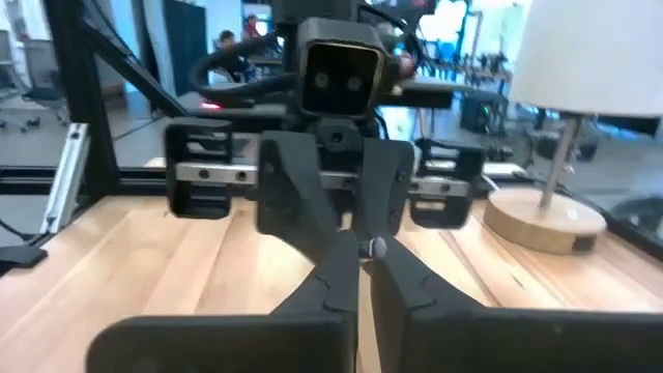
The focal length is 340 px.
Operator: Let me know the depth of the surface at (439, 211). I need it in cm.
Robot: ~21.6cm
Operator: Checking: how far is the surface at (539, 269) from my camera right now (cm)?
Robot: ~37.4cm
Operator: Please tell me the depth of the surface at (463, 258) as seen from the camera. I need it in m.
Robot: ~0.388m
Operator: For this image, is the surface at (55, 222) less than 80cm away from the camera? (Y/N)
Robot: Y
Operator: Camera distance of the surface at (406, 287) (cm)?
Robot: ~6.9cm
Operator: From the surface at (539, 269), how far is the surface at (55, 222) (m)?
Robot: ~0.565m
